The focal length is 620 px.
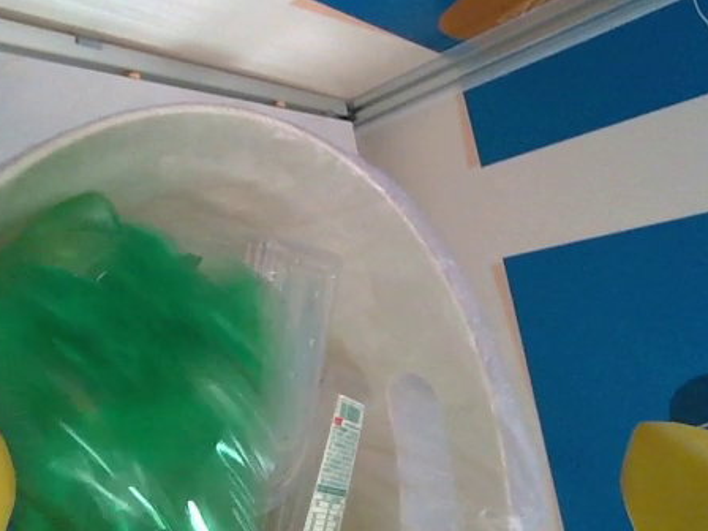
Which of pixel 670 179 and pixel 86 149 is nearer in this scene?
pixel 86 149

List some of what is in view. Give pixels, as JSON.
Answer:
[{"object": "green bottle", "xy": [116, 402]}]

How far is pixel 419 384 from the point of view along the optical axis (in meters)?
0.299

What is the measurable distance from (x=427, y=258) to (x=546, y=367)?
496 millimetres

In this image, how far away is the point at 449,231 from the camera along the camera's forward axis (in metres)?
0.783

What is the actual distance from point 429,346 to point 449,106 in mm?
542

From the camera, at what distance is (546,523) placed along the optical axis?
0.733 metres

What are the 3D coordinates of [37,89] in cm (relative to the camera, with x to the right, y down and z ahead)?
(-24.6, -13.6, 45.5)

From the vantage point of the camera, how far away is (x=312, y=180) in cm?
25.1

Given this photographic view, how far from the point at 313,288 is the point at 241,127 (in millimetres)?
112

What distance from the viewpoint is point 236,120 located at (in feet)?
0.668

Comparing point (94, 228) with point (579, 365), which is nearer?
point (94, 228)

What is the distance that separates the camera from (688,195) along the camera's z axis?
0.629m

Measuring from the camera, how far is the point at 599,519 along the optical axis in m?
0.697

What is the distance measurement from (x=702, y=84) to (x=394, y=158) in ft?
1.160

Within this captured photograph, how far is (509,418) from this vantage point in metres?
0.284

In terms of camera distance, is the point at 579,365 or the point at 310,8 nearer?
the point at 310,8

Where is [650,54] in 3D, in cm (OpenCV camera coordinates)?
(30.0, -21.4, 63.8)
